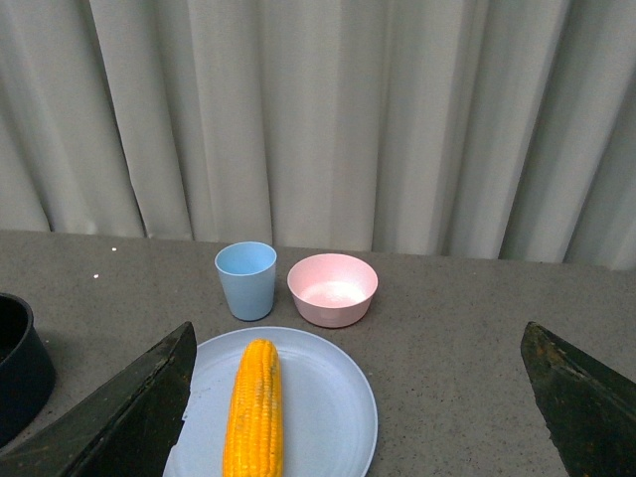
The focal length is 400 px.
1. how much further forward from the fingertips to the corn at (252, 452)
Measure in cm. Use a full sentence.
The gripper's remaining advance to be level with the corn is 10.4 centimetres.
2. What's the lateral misalignment of the corn relative to the jaws? Measure in cm. Use a full sentence.
I need to move sideways to line up with the corn, and the move is 5.8 centimetres left.
3. In the wrist cam, what up/down offset separates the end effector's pointing axis from the plate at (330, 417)? Measure in cm. Use a full sentence.
The up/down move of the end effector in its own frame that lines it up with the plate is 27.0 centimetres down.
4. Along the gripper's pointing direction, would the plate lie beyond a 10 centimetres advance?
Yes
